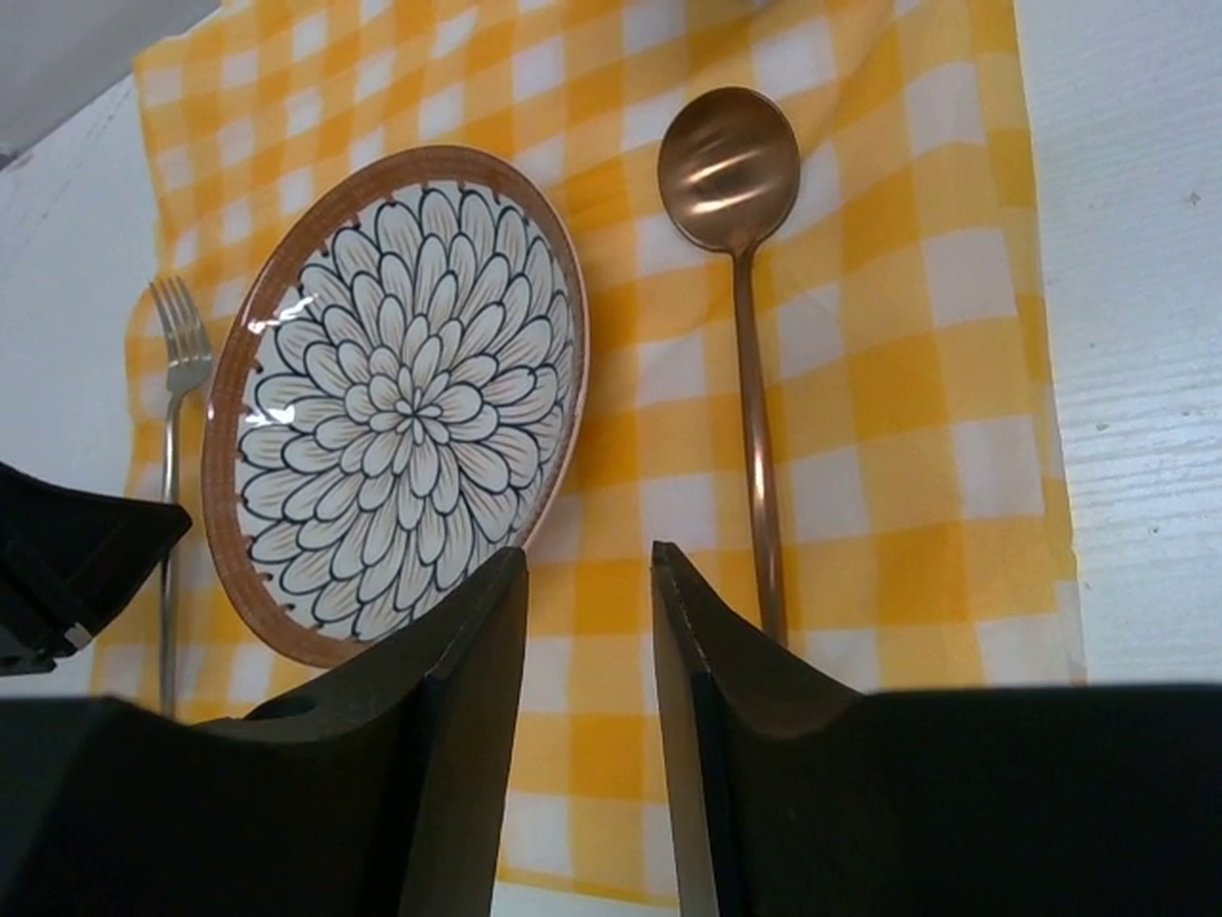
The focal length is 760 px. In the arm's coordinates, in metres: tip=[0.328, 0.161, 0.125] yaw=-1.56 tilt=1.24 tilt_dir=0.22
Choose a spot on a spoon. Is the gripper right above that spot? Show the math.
Spoon: at (737, 287)
Going straight down, the gripper lands at: (762, 609)
Error right in the image ≈ 0.003 m
Error up in the image ≈ 0.103 m
Image right, in the arm's axes = (cos(yaw), sin(yaw)) = (cos(-1.56), sin(-1.56)) = (0.011, -1.000)
Image up, in the arm's axes = (-sin(yaw), cos(yaw)) = (1.000, 0.011)
Move = error right · image right + error up · image up = 0.003 · (0.011, -1.000) + 0.103 · (1.000, 0.011) = (0.103, -0.002) m
New position = tip + move = (0.328, 0.161) + (0.103, -0.002) = (0.431, 0.159) m
Distance to move = √(0.103² + (-0.002)²) = 0.103 m
Lined up (within 0.02 m)? 0.103 ≥ 0.02, so no
